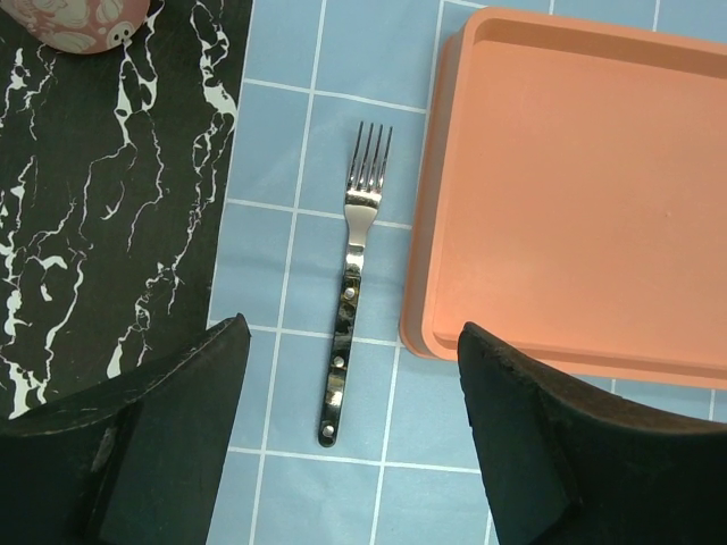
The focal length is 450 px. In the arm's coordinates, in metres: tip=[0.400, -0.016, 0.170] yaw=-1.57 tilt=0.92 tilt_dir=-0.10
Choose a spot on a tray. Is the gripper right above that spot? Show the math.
Tray: at (569, 233)
Spot straight below the gripper: (324, 312)
Error right in the picture ≈ 0.168 m
Error up in the picture ≈ 0.055 m
Picture right, in the arm's axes = (cos(yaw), sin(yaw)) = (cos(-1.57), sin(-1.57)) = (0.001, -1.000)
Picture up, in the arm's axes = (-sin(yaw), cos(yaw)) = (1.000, 0.001)
Move = error right × picture right + error up × picture up = 0.168 × (0.001, -1.000) + 0.055 × (1.000, 0.001) = (0.055, -0.168) m
Target = tip + move = (0.400, -0.016) + (0.055, -0.168) = (0.455, -0.184) m
Distance to move = √(0.055² + (-0.168)²) = 0.177 m
Lined up (within 0.02 m)? 0.177 ≥ 0.02, so no
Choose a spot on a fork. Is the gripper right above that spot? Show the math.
Fork: at (365, 184)
Spot straight below the gripper: (324, 312)
Error right in the picture ≈ 0.026 m
Error up in the picture ≈ 0.086 m
Picture right, in the arm's axes = (cos(yaw), sin(yaw)) = (cos(-1.57), sin(-1.57)) = (0.001, -1.000)
Picture up, in the arm's axes = (-sin(yaw), cos(yaw)) = (1.000, 0.001)
Move = error right × picture right + error up × picture up = 0.026 × (0.001, -1.000) + 0.086 × (1.000, 0.001) = (0.086, -0.026) m
Target = tip + move = (0.400, -0.016) + (0.086, -0.026) = (0.486, -0.042) m
Distance to move = √(0.086² + (-0.026)²) = 0.090 m
Lined up (within 0.02 m)? 0.090 ≥ 0.02, so no
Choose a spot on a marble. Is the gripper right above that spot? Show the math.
Marble: at (117, 136)
Spot straight below the gripper: (324, 312)
Error right in the picture ≈ -0.136 m
Error up in the picture ≈ 0.114 m
Picture right, in the arm's axes = (cos(yaw), sin(yaw)) = (cos(-1.57), sin(-1.57)) = (0.001, -1.000)
Picture up, in the arm's axes = (-sin(yaw), cos(yaw)) = (1.000, 0.001)
Move = error right × picture right + error up × picture up = -0.136 × (0.001, -1.000) + 0.114 × (1.000, 0.001) = (0.114, 0.136) m
Target = tip + move = (0.400, -0.016) + (0.114, 0.136) = (0.514, 0.120) m
Distance to move = √(0.114² + 0.136²) = 0.177 m
Lined up (within 0.02 m)? 0.177 ≥ 0.02, so no
